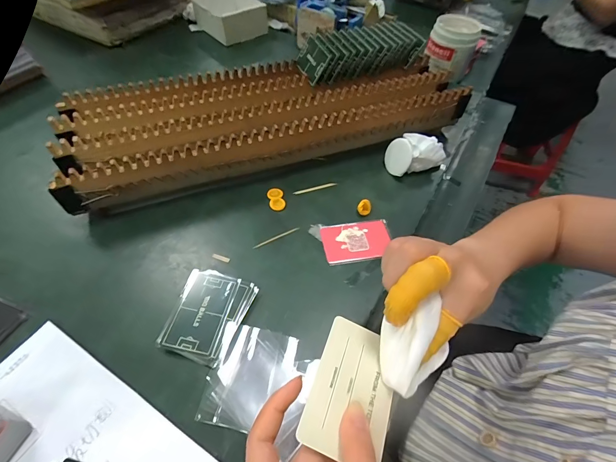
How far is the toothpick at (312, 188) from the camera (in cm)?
45.4
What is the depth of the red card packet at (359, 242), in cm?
40.1
